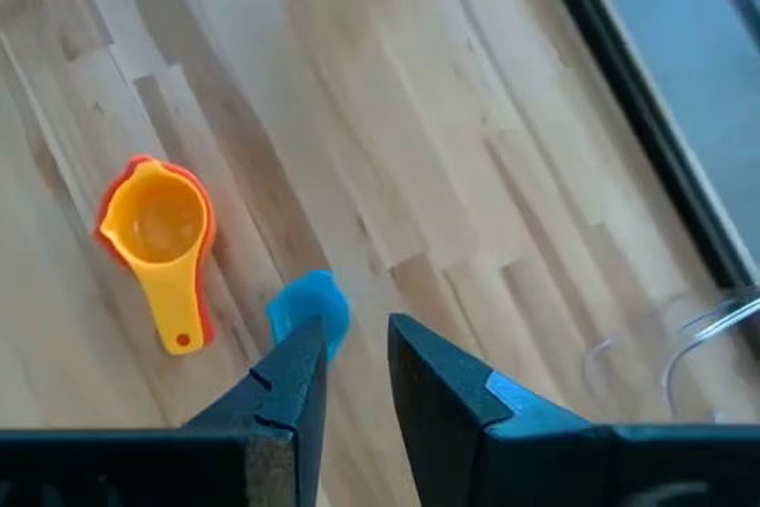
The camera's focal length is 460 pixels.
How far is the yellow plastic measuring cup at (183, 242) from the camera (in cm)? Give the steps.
Physical size ≈ 6.9 cm
Opposite edges: (135, 273), (215, 222)
Apparent size = √((215 - 135)² + (273 - 222)²) = 95 px
Depth = focal length × physical size / apparent size = 460 × 6.9 / 95 = 33.4 cm
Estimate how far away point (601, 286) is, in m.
0.416
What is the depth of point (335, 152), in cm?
41.2
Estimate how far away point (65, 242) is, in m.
0.388
